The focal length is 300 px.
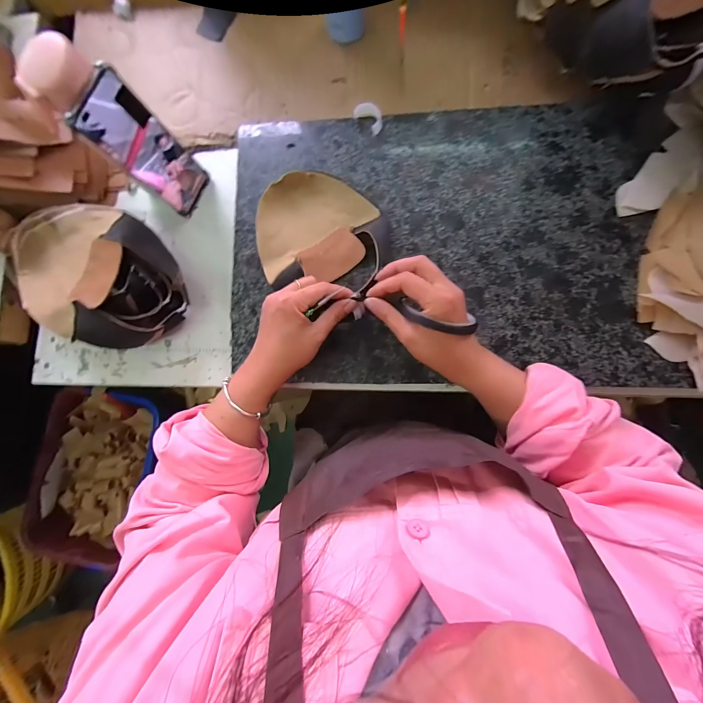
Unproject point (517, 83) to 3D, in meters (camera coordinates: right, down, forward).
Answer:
(0.235, -0.381, 0.431)

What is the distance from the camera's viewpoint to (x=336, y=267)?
0.41 m

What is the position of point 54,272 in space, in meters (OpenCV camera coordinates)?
(-0.397, -0.106, 0.405)

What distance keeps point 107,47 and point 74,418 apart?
0.83m

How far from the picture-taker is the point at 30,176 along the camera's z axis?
0.41 meters

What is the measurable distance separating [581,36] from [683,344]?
0.39 meters

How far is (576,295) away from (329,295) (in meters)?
0.31

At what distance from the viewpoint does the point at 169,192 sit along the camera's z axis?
1.387 feet

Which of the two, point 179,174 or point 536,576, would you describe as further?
point 179,174

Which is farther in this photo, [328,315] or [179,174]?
[179,174]

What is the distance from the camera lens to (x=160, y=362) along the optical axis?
17.40 inches

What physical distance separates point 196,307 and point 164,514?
0.887 ft

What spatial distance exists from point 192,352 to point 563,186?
0.55 m

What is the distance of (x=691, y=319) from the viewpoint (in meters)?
0.35

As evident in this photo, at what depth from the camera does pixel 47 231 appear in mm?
410

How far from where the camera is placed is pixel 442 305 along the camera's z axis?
29.6 centimetres

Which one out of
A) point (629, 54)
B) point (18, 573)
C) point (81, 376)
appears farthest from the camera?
point (18, 573)

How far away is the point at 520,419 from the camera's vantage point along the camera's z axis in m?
0.31

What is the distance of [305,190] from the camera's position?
405mm

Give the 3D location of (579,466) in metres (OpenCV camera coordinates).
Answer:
(0.221, 0.111, 0.294)

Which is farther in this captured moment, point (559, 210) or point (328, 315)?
point (559, 210)

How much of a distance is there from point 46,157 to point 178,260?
0.701 feet

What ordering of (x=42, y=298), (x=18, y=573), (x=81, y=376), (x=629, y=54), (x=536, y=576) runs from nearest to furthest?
(x=536, y=576) → (x=629, y=54) → (x=42, y=298) → (x=81, y=376) → (x=18, y=573)
